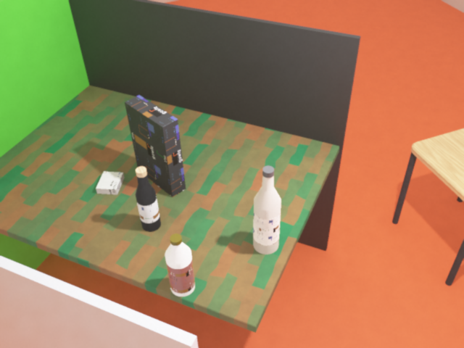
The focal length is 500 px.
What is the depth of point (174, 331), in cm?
82.4
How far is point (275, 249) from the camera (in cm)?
147.3
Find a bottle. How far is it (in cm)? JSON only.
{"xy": [146, 202], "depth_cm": 146.4}
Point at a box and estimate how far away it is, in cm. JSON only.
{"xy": [156, 144], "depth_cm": 155.3}
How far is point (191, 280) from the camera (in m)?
1.343
